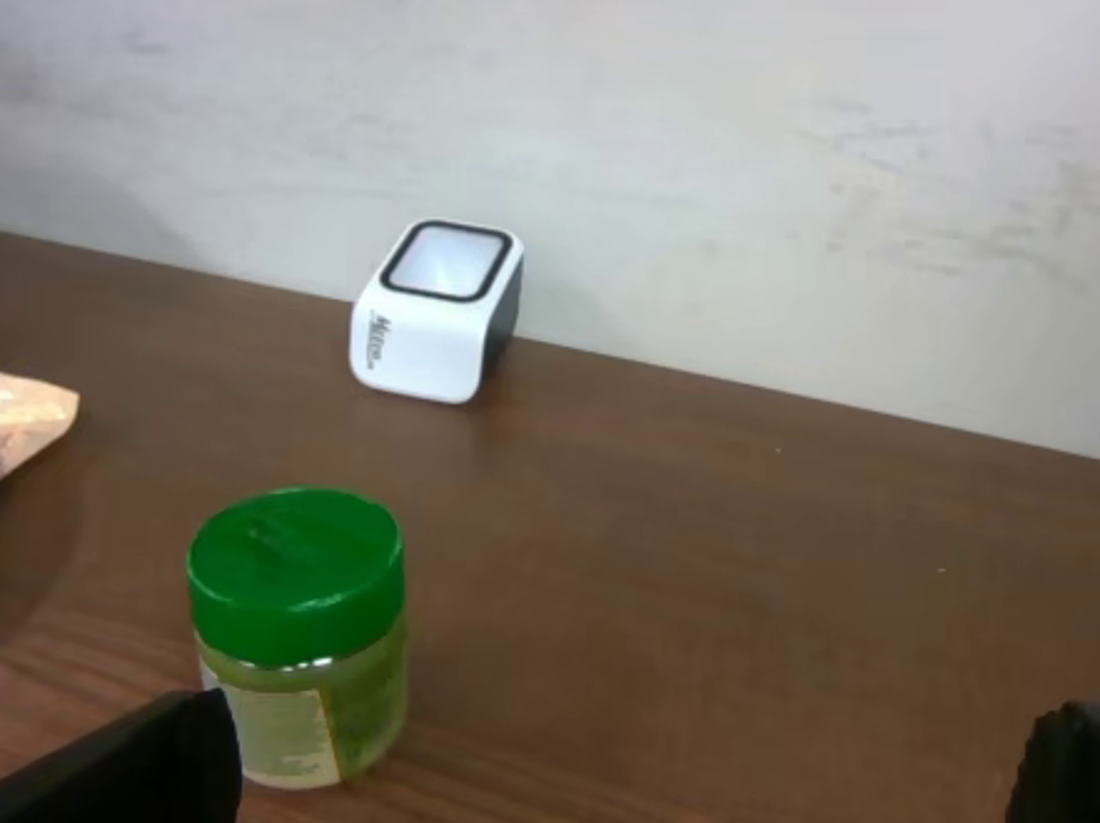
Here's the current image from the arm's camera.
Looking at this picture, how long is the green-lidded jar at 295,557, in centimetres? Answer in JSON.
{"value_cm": 10.0}

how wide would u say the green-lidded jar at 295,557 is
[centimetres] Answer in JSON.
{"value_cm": 6.1}

